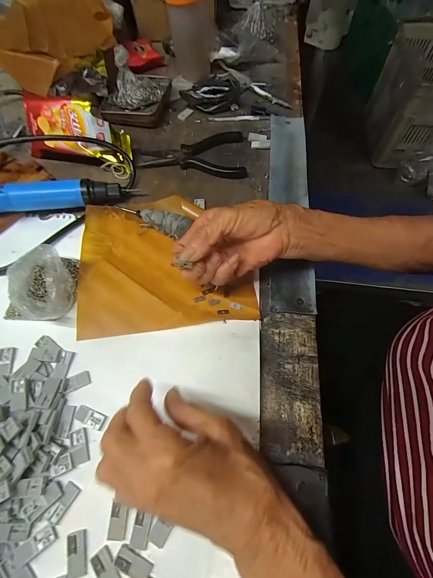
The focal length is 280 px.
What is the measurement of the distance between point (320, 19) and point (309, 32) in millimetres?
26

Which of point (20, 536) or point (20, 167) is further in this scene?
point (20, 167)

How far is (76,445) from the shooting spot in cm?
25.3

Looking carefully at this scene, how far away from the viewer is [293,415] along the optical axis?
0.861 ft

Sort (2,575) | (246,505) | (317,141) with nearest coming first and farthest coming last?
(246,505)
(2,575)
(317,141)

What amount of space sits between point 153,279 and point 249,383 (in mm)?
158

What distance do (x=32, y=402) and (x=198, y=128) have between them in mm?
446

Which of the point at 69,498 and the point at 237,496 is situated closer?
the point at 237,496

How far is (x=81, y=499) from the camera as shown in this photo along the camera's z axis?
0.236 m

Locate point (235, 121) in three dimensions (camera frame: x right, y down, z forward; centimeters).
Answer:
(3.1, -27.9, 47.2)

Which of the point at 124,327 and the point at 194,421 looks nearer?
the point at 194,421

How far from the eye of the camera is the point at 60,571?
8.47 inches

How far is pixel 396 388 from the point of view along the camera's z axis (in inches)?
10.45

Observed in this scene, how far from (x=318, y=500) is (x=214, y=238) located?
9.02 inches

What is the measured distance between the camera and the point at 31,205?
369mm

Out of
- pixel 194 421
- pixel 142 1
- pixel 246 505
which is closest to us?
pixel 246 505

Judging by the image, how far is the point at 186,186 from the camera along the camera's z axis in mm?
403

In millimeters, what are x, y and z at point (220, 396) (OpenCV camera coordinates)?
(3, 100, 263)

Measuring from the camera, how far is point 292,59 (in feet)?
1.831

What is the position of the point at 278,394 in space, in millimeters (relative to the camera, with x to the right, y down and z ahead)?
(59, 101, 271)

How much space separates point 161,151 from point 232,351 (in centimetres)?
32.7

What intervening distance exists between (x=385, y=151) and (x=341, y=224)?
141.4 cm

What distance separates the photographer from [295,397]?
269 millimetres
